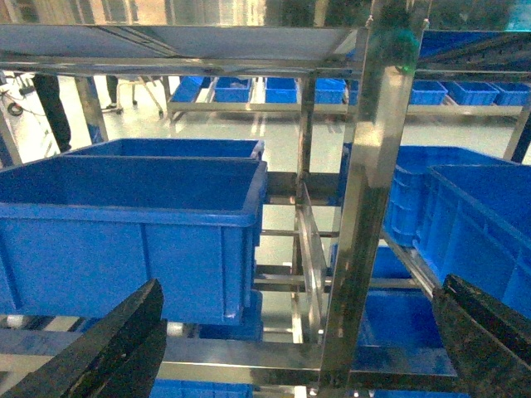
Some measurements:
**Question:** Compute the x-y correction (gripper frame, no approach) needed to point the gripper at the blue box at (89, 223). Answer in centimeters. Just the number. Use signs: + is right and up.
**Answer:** -23.6, -15.9

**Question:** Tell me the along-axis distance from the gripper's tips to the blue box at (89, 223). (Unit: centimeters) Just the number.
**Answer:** 27.4

